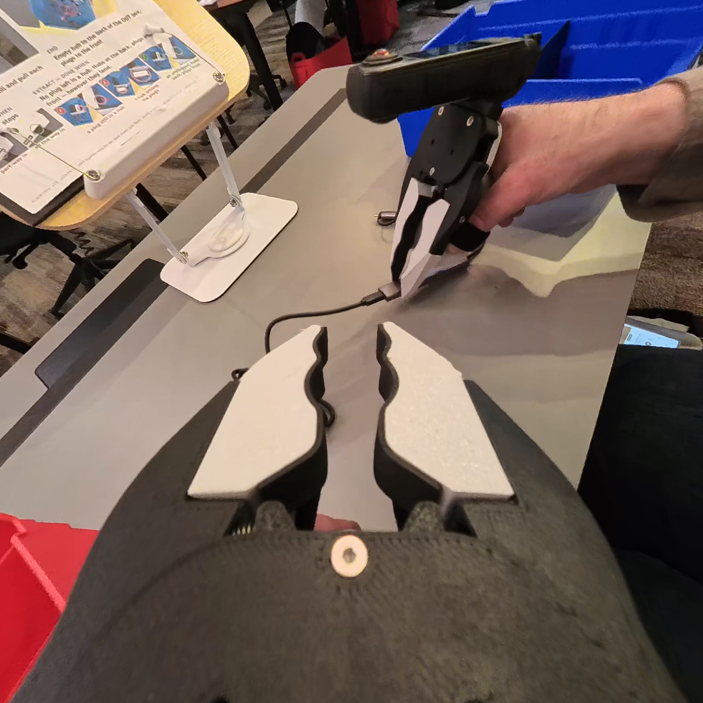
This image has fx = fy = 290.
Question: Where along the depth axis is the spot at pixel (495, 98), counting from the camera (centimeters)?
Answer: 20.1 centimeters

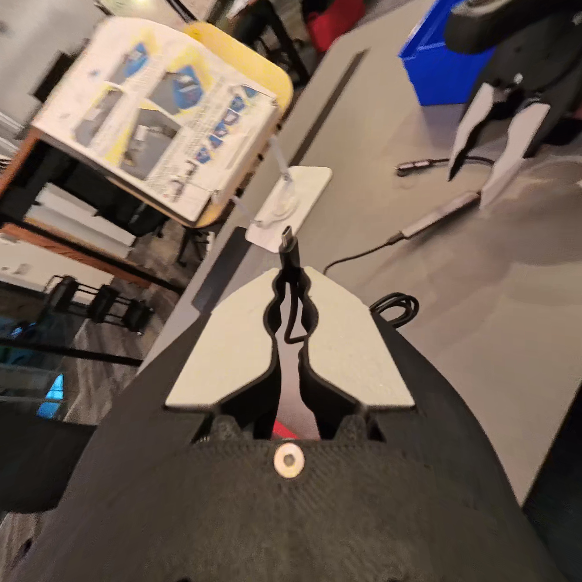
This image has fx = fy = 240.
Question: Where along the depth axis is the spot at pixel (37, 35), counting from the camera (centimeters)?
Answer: 284.0 centimeters

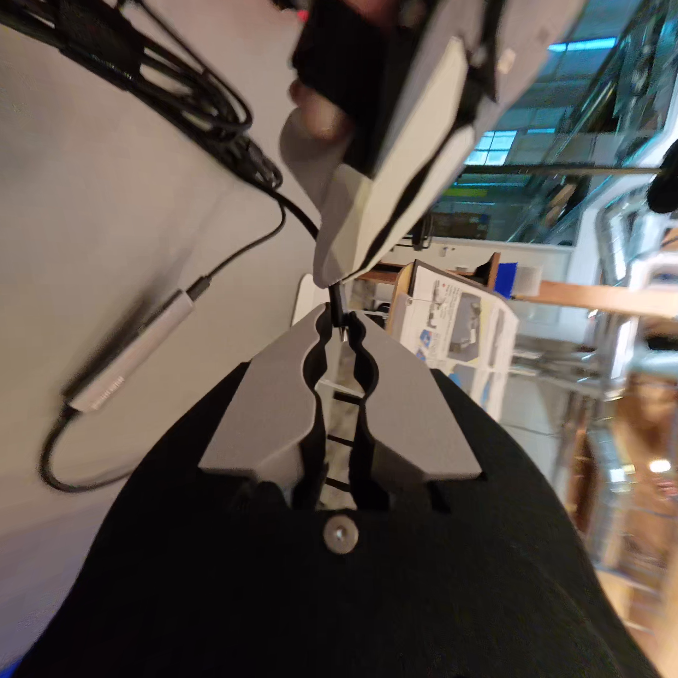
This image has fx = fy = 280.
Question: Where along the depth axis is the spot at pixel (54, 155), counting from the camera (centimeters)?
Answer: 15.9 centimeters

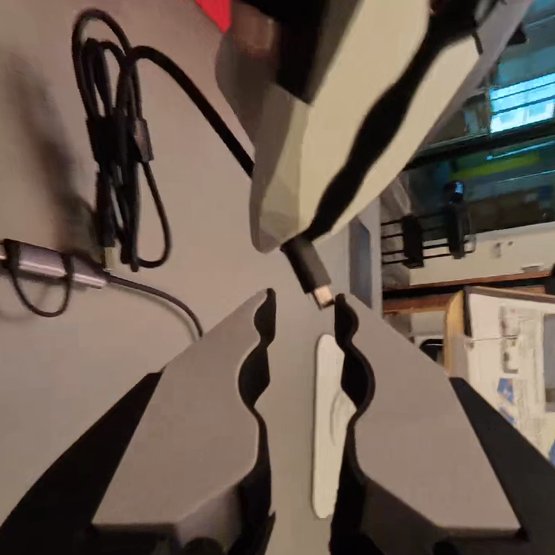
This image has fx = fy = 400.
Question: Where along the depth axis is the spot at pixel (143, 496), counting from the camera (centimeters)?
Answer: 6.4 centimeters

